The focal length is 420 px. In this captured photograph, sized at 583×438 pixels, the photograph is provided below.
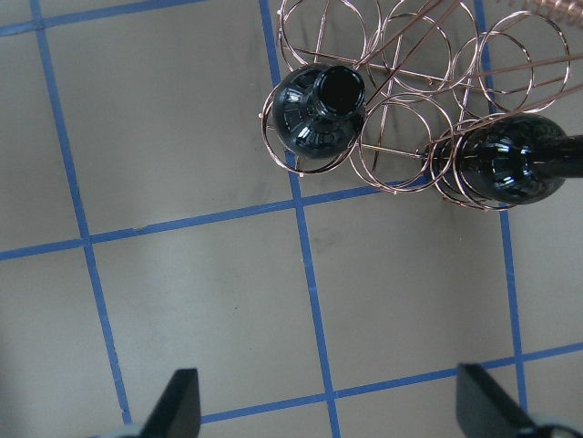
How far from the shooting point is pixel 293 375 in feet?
1.672

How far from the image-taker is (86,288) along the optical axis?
0.485 metres

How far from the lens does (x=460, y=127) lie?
0.480 metres

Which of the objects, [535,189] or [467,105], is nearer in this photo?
[535,189]

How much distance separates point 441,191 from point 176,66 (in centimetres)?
31.6

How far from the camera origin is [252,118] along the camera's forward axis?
0.472 metres

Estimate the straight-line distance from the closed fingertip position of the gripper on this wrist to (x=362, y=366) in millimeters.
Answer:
379

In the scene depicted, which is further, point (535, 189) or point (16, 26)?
point (16, 26)

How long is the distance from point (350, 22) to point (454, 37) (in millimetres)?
118

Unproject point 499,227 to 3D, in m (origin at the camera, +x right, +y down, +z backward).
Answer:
(0.244, 0.010, -0.500)

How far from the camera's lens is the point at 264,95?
46.9 centimetres

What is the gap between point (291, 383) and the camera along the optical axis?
0.511 metres

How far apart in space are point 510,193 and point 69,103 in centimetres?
44.5

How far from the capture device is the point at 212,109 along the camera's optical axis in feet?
1.537

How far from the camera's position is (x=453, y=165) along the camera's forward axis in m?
0.377

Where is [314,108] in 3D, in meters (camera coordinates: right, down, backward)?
(0.012, -0.065, -0.248)

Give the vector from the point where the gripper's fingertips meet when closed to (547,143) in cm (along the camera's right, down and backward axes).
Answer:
(16.1, -10.9, -12.7)

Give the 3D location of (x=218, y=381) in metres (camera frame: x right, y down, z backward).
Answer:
(-0.090, 0.194, -0.506)

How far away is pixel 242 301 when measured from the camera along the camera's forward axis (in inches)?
19.52

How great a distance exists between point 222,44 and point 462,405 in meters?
0.428

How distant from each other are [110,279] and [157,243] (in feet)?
0.225

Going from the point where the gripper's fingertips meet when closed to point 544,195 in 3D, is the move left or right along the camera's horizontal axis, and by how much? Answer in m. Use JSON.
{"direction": "right", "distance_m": 0.178}

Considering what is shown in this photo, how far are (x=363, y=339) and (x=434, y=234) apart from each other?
151 millimetres

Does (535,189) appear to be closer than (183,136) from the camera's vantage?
Yes

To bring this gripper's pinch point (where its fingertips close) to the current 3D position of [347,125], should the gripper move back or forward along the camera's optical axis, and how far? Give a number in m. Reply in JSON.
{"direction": "forward", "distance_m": 0.141}
